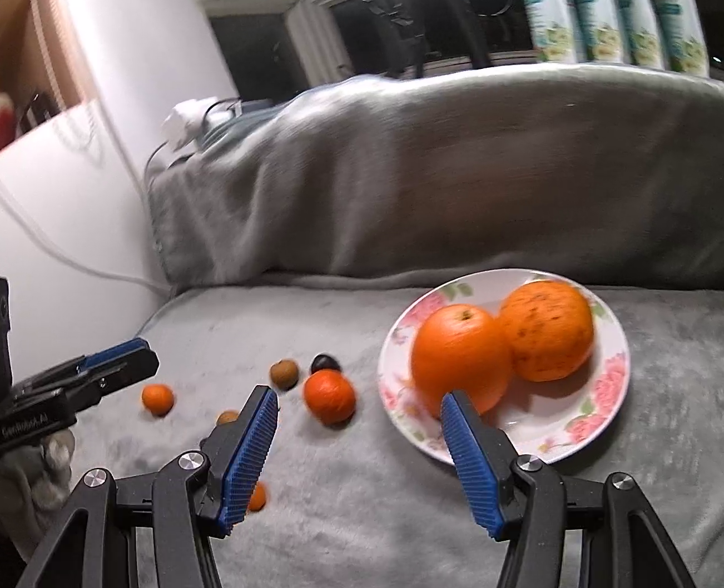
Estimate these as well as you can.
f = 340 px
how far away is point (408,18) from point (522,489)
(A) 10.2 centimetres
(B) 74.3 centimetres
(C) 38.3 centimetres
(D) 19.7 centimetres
C
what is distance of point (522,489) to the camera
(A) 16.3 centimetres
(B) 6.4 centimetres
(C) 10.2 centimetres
B
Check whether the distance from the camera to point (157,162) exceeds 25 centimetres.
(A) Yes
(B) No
A
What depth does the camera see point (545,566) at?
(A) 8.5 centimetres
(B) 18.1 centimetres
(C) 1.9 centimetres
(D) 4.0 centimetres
D
